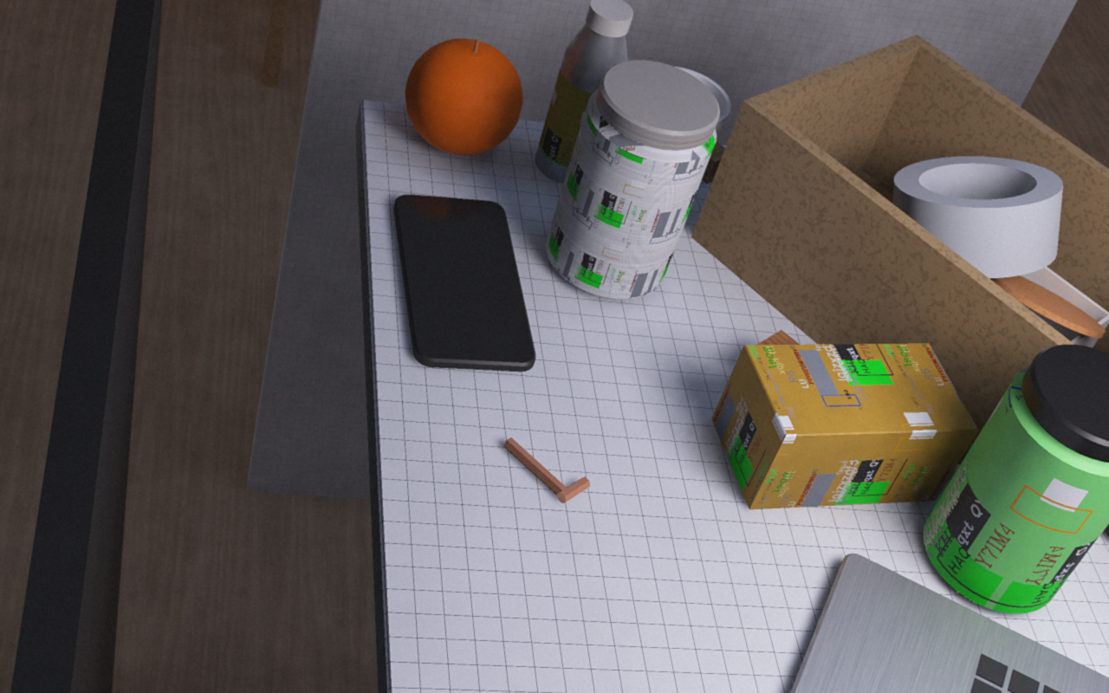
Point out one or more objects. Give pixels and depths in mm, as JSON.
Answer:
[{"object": "bottle", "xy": [581, 81], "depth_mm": 1059}, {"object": "box", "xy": [841, 424], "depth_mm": 900}]

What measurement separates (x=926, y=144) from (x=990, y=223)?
0.626ft

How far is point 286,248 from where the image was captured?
1.630m

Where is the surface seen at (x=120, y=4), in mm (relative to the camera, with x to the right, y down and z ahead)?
(-237, -187, 848)

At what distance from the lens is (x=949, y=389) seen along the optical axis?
94.6 cm

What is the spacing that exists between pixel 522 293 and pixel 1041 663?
0.389 meters

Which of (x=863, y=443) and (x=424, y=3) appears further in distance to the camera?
(x=424, y=3)

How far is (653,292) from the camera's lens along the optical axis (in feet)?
3.453

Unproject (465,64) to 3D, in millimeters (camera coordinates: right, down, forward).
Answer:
(-61, -193, 1062)

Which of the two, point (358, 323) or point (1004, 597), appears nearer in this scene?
point (1004, 597)

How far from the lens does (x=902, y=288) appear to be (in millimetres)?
984

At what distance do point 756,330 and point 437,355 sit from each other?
0.763 ft

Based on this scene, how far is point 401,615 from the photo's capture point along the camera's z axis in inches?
32.03

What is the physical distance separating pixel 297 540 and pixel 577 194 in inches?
38.64

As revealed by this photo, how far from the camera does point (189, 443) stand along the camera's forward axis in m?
1.927

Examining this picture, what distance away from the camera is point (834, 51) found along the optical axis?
1.533m

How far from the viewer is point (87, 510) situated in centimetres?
60.3

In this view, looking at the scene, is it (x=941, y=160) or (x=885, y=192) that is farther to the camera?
(x=885, y=192)
